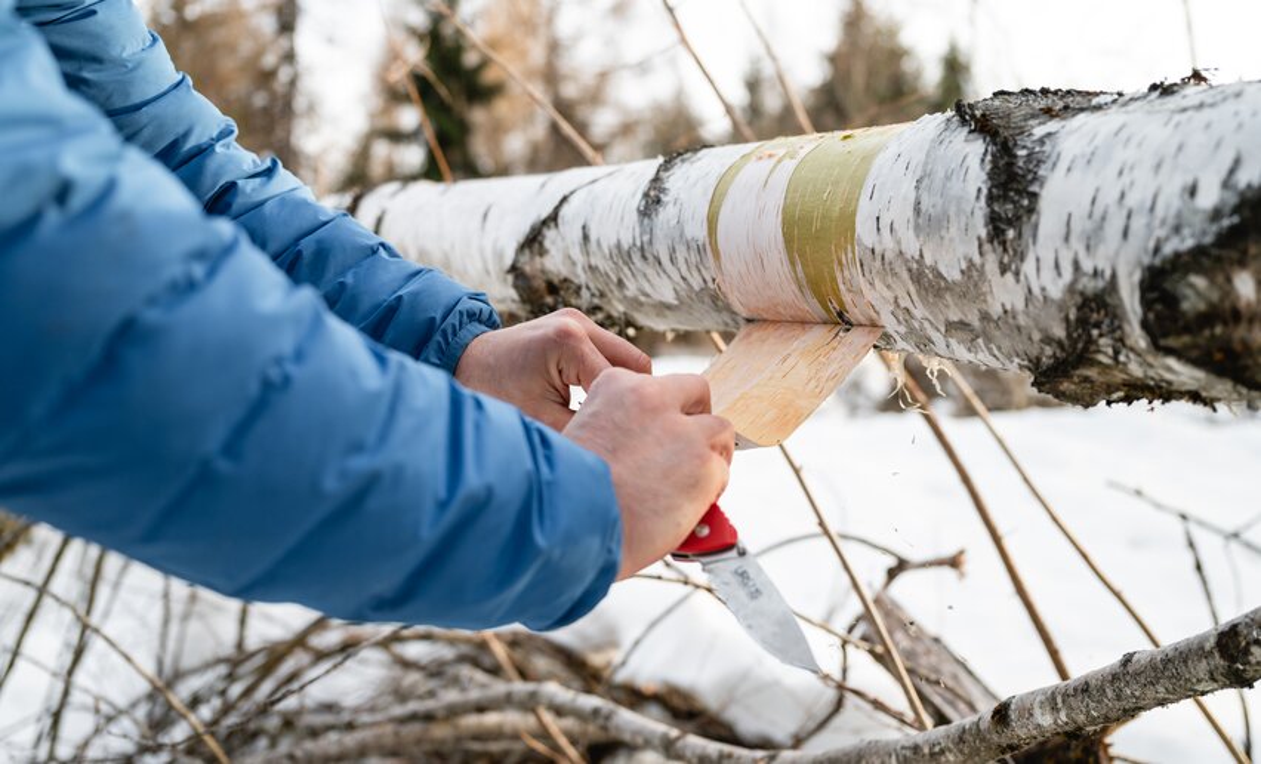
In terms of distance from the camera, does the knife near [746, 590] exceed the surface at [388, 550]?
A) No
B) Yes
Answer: B)
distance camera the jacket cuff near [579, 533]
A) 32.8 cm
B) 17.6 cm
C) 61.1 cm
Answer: C)
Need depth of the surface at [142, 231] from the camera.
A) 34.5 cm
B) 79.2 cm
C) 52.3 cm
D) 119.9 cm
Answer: C)
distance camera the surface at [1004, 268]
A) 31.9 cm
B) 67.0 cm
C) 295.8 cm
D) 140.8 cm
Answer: B)
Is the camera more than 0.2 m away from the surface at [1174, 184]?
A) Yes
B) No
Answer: A)
